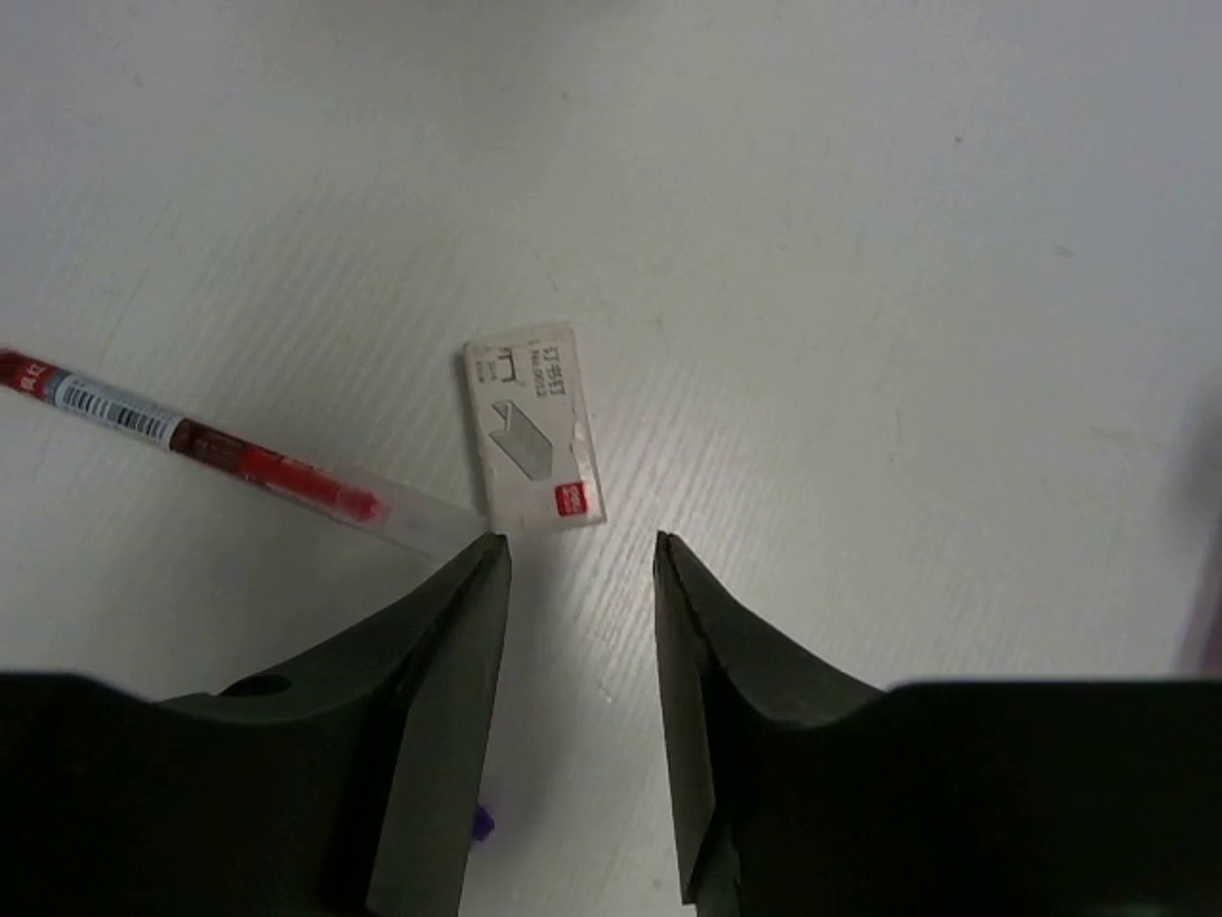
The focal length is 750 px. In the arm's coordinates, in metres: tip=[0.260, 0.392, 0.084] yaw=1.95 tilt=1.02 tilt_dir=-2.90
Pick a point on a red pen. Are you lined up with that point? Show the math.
Red pen: pixel (73, 392)
Where the gripper would land if it went straight down: (542, 554)
Error right in the image ≈ -0.122 m
Error up in the image ≈ 0.040 m
Image right, in the arm's axes = (cos(yaw), sin(yaw)) = (cos(1.95), sin(1.95)) = (-0.370, 0.929)
Image up, in the arm's axes = (-sin(yaw), cos(yaw)) = (-0.929, -0.370)
Move = error right × image right + error up × image up = -0.122 × (-0.370, 0.929) + 0.040 × (-0.929, -0.370) = (0.008, -0.128) m
Goal = tip + move = (0.260, 0.392) + (0.008, -0.128) = (0.268, 0.264) m
Length of the move = √(0.008² + (-0.128)²) = 0.128 m
Lined up (within 0.02 m)? 0.128 ≥ 0.02, so no
